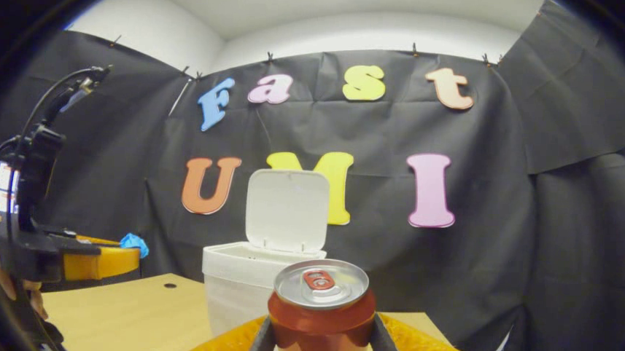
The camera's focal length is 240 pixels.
Is the pop can near (321,325) farther from the camera than pixel (383,217), or is it the other way around?
Pixel (383,217) is more distant.
What's the distance from my viewpoint to pixel (473,344)?
Roughly 48.1 centimetres from the viewpoint.
Does pixel (496,161) lie beyond 100 centimetres of the camera? True or false?
False
Pixel (394,96) vs pixel (473,167): is the first one farther from the camera? True or false?
True
